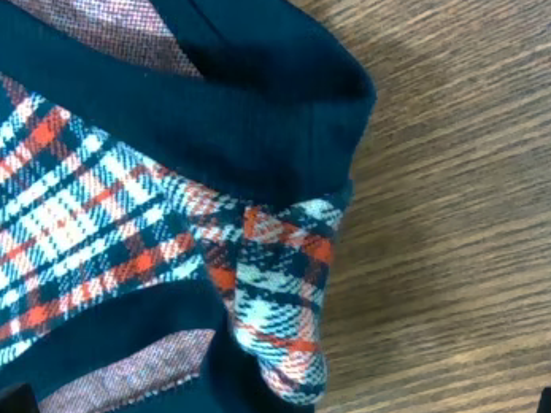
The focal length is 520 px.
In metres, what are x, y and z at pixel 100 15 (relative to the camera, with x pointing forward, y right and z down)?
(0.115, -0.038, -0.042)

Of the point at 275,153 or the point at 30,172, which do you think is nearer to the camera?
the point at 275,153

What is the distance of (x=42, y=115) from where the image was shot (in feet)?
0.397

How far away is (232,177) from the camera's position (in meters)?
0.092

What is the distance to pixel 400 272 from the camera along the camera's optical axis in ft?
0.400

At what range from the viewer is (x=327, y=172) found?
9.5cm

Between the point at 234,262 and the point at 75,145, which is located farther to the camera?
the point at 75,145

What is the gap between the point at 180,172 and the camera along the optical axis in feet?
0.308

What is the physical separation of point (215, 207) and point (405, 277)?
0.180ft

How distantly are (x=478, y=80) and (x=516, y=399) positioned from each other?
0.080 metres

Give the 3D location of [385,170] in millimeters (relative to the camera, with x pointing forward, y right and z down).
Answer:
(115, 25, -8)

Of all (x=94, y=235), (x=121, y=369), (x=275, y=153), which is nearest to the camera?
(x=275, y=153)

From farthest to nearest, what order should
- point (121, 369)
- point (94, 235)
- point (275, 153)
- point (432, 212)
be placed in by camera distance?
point (121, 369) > point (94, 235) > point (432, 212) > point (275, 153)

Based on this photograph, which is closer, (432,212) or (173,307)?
(432,212)

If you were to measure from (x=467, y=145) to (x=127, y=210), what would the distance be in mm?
81

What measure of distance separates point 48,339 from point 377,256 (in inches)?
3.95

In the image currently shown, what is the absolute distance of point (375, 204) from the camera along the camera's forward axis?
0.118 metres

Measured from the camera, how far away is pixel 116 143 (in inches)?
4.59

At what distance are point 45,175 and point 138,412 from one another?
0.254 ft

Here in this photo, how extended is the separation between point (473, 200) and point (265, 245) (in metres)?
0.050

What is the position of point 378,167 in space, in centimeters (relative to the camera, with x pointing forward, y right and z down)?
(11.5, 2.3, -0.9)

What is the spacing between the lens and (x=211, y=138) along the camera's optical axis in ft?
0.310

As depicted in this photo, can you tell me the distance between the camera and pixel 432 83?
106 millimetres
